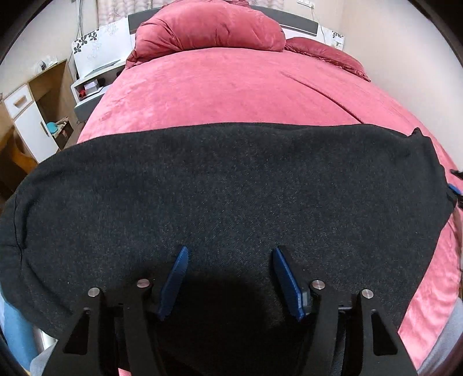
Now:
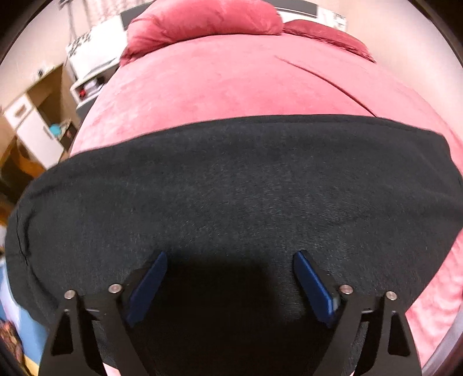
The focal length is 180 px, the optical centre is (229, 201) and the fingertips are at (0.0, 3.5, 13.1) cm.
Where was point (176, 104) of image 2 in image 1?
[195, 107]
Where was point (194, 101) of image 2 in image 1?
[214, 106]
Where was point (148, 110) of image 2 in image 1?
[165, 110]
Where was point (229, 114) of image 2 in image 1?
[248, 120]
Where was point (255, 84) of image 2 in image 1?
[268, 97]
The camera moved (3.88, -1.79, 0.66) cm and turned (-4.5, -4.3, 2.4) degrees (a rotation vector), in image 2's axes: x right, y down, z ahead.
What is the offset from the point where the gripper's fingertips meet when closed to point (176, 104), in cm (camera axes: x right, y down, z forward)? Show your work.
Match in image 1: (195, 107)
Lens distortion: too large to triangulate
Depth by eye: about 23.8 cm
Right of the camera: about -8.1 cm
Down from the camera: about -14.9 cm
From the fingertips = (right, down, depth) - fingertips = (-8.1, -14.9, 23.8) - (0.0, 3.5, 13.1) = (-8.1, -18.4, 10.7) cm
If I closed now, would that point be between the fingertips? no
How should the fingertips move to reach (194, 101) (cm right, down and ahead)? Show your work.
Match in image 1: (214, 106)
Lens distortion: noticeable, but triangulation still works here
With the camera's turn undone = (214, 106) rotated by (4.5, 4.3, -2.4) degrees = (223, 88)
Disparity in x = 223 - 194 = 29 px
Pixels from centre = 223 - 229 = -6 px
Depth = (focal length * move right - pixels from centre * move ahead) / disparity = (180 * 3.88 - (-6) * 0.66) / 29 = (698.4 - (-3.96)) / 29 = 702.36 / 29 = 24.2 cm
Right of the camera: about -5.3 cm
Down from the camera: about -15.4 cm
From the fingertips = (right, down, depth) - fingertips = (-5.3, -15.4, 24.2) - (0.0, 3.5, 13.1) = (-5.3, -18.9, 11.1) cm
If I closed now, would that point be between the fingertips? no
